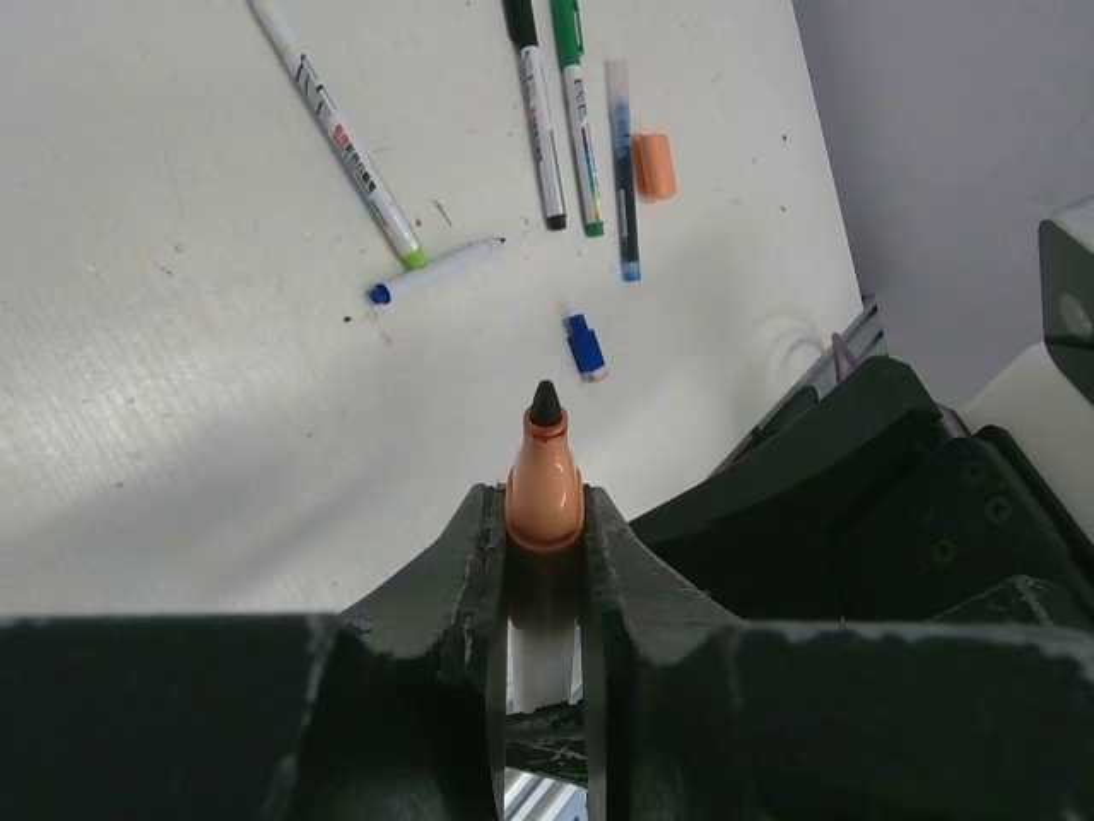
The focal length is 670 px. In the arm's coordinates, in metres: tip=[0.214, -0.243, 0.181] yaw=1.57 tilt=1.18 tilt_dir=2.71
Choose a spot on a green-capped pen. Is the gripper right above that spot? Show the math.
Green-capped pen: at (564, 24)
Where the gripper would land: (260, 497)
Error right in the picture: about 0.151 m
Error up in the picture: about 0.275 m
Picture right, in the arm's axes = (cos(yaw), sin(yaw)) = (cos(1.57), sin(1.57)) = (0.001, 1.000)
Picture up, in the arm's axes = (-sin(yaw), cos(yaw)) = (-1.000, 0.001)
Move = error right * picture right + error up * picture up = 0.151 * (0.001, 1.000) + 0.275 * (-1.000, 0.001) = (-0.275, 0.151) m
Target = tip + move = (0.214, -0.243) + (-0.275, 0.151) = (-0.061, -0.092) m
Distance to move = sqrt((-0.275)^2 + 0.151^2) = 0.314 m
Lined up (within 0.02 m)? 0.314 >= 0.02, so no
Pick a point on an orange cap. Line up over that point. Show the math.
Orange cap: at (652, 146)
Where the gripper would land: (260, 497)
Error right in the picture: about 0.226 m
Error up in the picture: about 0.227 m
Picture right, in the arm's axes = (cos(yaw), sin(yaw)) = (cos(1.57), sin(1.57)) = (0.001, 1.000)
Picture up, in the arm's axes = (-sin(yaw), cos(yaw)) = (-1.000, 0.001)
Move = error right * picture right + error up * picture up = 0.226 * (0.001, 1.000) + 0.227 * (-1.000, 0.001) = (-0.227, 0.226) m
Target = tip + move = (0.214, -0.243) + (-0.227, 0.226) = (-0.013, -0.017) m
Distance to move = sqrt((-0.227)^2 + 0.226^2) = 0.320 m
Lined up before moving (within 0.02 m)? 0.320 >= 0.02, so no
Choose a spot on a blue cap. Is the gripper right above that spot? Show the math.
Blue cap: at (583, 337)
Where the gripper would land: (260, 497)
Error right in the picture: about 0.174 m
Error up in the picture: about 0.093 m
Picture right, in the arm's axes = (cos(yaw), sin(yaw)) = (cos(1.57), sin(1.57)) = (0.001, 1.000)
Picture up, in the arm's axes = (-sin(yaw), cos(yaw)) = (-1.000, 0.001)
Move = error right * picture right + error up * picture up = 0.174 * (0.001, 1.000) + 0.093 * (-1.000, 0.001) = (-0.093, 0.174) m
Target = tip + move = (0.214, -0.243) + (-0.093, 0.174) = (0.121, -0.069) m
Distance to move = sqrt((-0.093)^2 + 0.174^2) = 0.197 m
Lined up (within 0.02 m)? 0.197 >= 0.02, so no
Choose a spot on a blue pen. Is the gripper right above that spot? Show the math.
Blue pen: at (617, 67)
Where the gripper would land: (260, 497)
Error right in the picture: about 0.205 m
Error up in the picture: about 0.276 m
Picture right, in the arm's axes = (cos(yaw), sin(yaw)) = (cos(1.57), sin(1.57)) = (0.001, 1.000)
Picture up, in the arm's axes = (-sin(yaw), cos(yaw)) = (-1.000, 0.001)
Move = error right * picture right + error up * picture up = 0.205 * (0.001, 1.000) + 0.276 * (-1.000, 0.001) = (-0.276, 0.205) m
Target = tip + move = (0.214, -0.243) + (-0.276, 0.205) = (-0.062, -0.038) m
Distance to move = sqrt((-0.276)^2 + 0.205^2) = 0.344 m
Lined up (within 0.02 m)? 0.344 >= 0.02, so no
